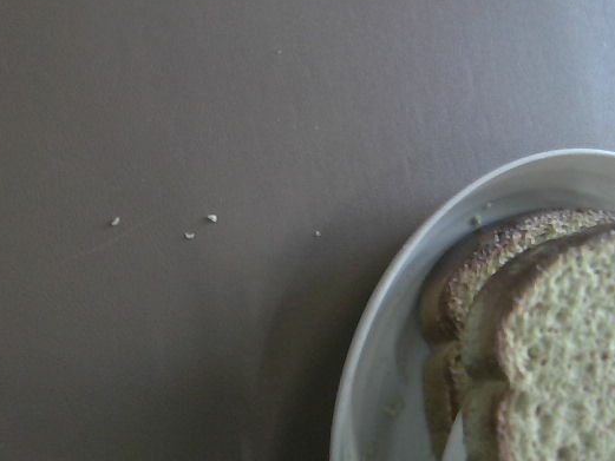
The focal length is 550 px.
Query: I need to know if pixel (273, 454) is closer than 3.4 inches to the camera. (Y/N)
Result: N
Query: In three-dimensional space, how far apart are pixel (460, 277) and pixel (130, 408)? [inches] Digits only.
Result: 4.2
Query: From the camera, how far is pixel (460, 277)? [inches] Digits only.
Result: 6.9
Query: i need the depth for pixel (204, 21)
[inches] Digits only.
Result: 6.9
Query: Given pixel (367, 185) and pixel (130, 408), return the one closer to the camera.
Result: pixel (130, 408)
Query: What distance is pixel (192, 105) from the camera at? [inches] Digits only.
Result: 6.8
